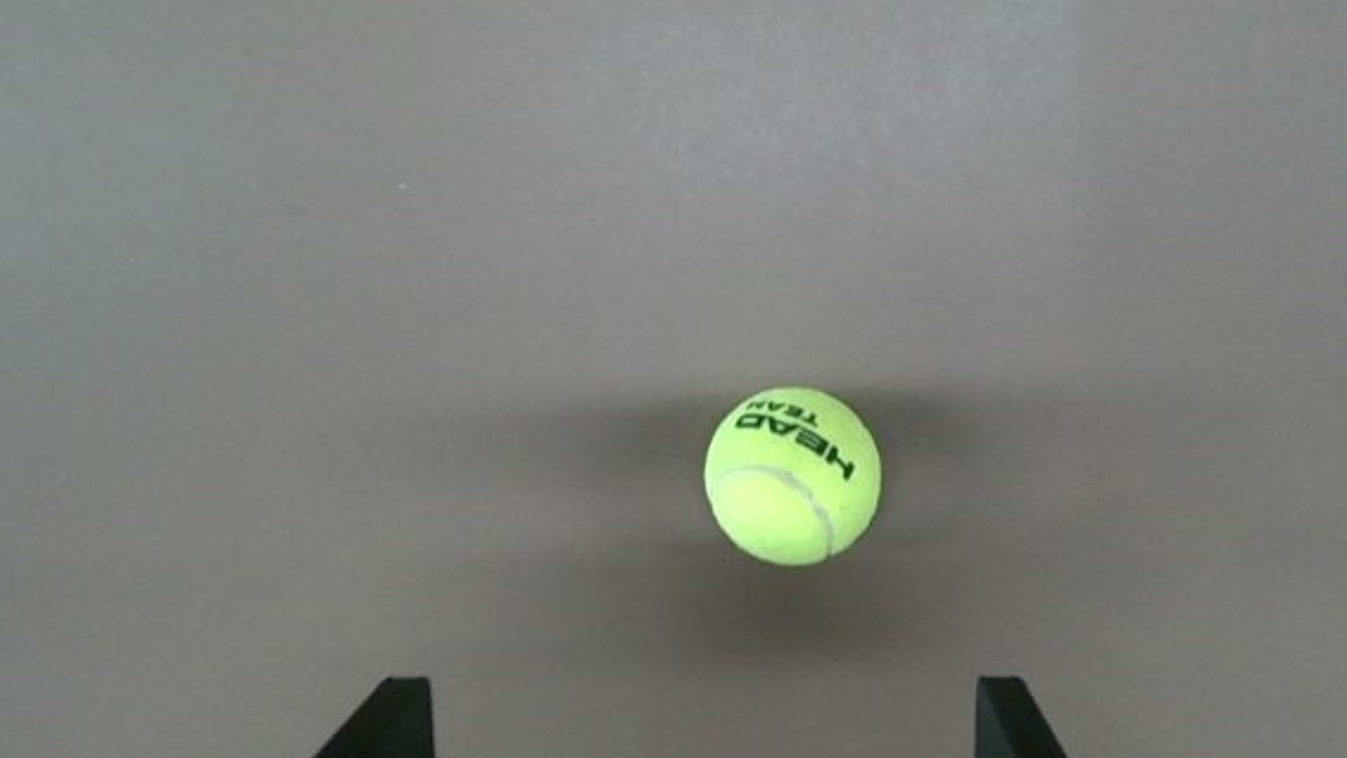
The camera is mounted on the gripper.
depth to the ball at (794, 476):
32.3cm.
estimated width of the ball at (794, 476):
6.5cm.
